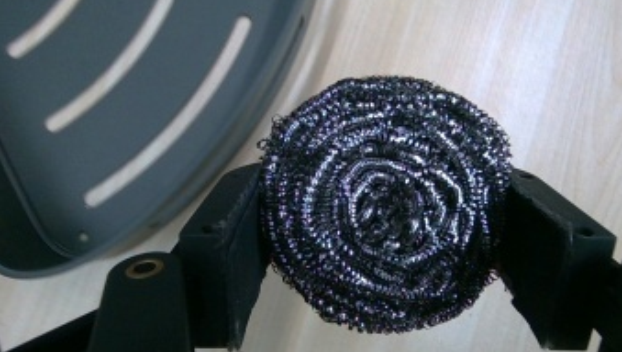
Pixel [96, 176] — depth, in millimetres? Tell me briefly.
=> The camera is separated from pixel [96, 176] by 196mm.
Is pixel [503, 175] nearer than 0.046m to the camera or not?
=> no
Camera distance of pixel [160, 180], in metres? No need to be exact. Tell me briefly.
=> The estimated depth of pixel [160, 180] from the camera is 0.20m.
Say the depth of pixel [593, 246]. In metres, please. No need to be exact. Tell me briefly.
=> Pixel [593, 246] has a depth from the camera of 0.06m.
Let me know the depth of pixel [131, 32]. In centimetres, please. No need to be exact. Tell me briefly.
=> From the viewpoint of this photo, pixel [131, 32] is 20cm away.
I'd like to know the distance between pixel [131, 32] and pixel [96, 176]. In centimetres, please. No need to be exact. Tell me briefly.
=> From pixel [131, 32] to pixel [96, 176] it is 7cm.
